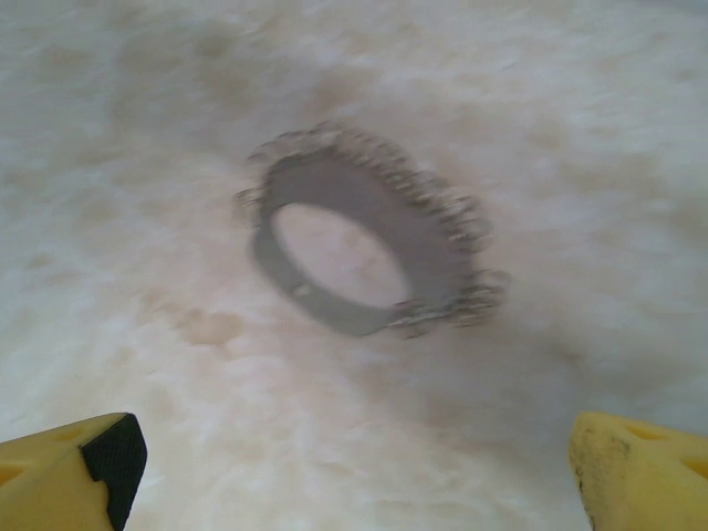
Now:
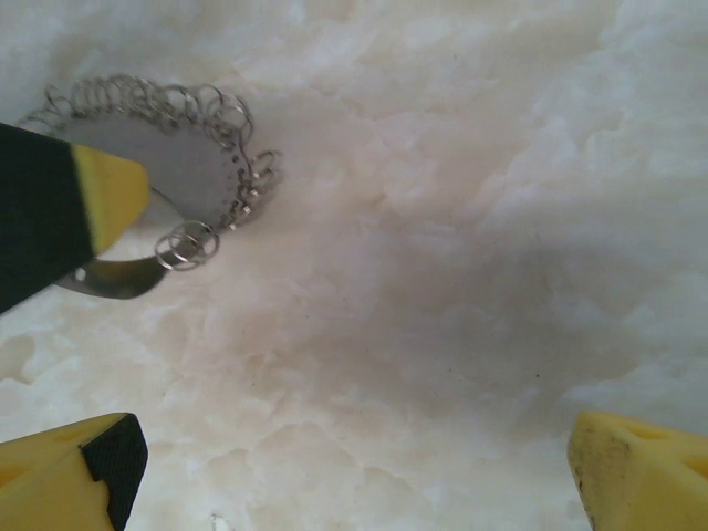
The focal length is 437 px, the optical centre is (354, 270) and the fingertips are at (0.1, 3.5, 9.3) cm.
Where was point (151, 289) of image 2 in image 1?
[364, 335]
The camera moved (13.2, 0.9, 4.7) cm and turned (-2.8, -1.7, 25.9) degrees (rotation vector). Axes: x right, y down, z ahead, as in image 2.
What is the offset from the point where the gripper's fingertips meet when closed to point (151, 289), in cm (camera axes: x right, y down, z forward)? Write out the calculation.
Match in image 1: (364, 335)
Lens distortion: small
Corrected for the turn = (364, 335) rotated by (2.8, 1.7, -25.9) degrees = (399, 300)
Parallax in x = 399 − 151 = 248 px
Pixels from centre = 399 − 354 = 45 px
Depth = (focal length × move right − pixels from centre × move ahead) / parallax = (437 × 13.2 − 45 × 4.7) / 248 = (5768.4 − 211.5) / 248 = 5556.9 / 248 = 22.4 cm
Right of the camera = (x − centre x) × depth / focal length = (151 − 354) × 22.4 / 437 = -10.4 cm
Down from the camera = (y − centre y) × depth / focal length = (289 − 270) × 22.4 / 437 = 1.0 cm
Offset = (right, down, depth) − fingertips = (-10.4, 1.0, 22.4) − (0.1, 3.5, 9.3) = (-10.5, -2.5, 13.1) cm
Between the fingers? no
